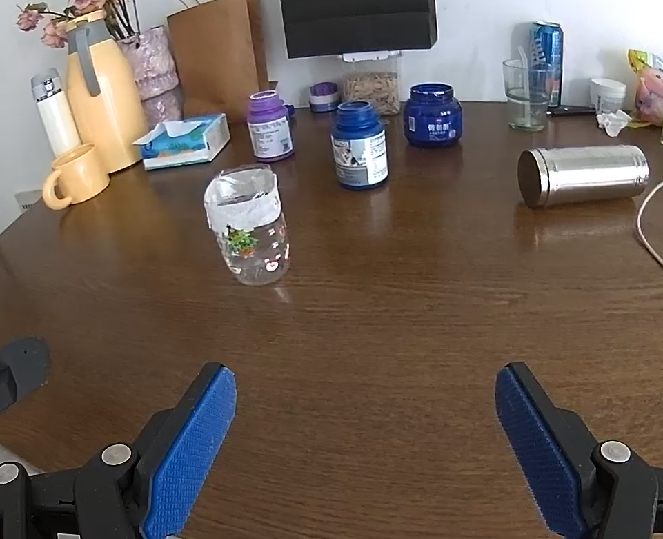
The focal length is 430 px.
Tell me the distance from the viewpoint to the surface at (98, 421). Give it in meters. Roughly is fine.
Depth: 0.29 m.
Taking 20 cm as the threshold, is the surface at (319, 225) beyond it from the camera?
Yep.
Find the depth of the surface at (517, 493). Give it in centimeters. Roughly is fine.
Maybe 20 cm.
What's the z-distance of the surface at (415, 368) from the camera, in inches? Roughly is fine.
11 in.
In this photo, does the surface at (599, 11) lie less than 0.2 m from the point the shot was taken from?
Nope.
